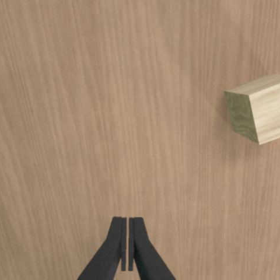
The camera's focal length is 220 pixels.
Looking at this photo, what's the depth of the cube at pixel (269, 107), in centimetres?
13.5 cm
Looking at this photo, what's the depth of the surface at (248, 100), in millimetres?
134 mm
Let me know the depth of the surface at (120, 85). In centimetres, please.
15.6 cm
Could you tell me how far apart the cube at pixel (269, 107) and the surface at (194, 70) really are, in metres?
0.054 m
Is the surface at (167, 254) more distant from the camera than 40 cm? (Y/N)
N
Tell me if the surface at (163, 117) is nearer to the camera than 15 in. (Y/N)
Y
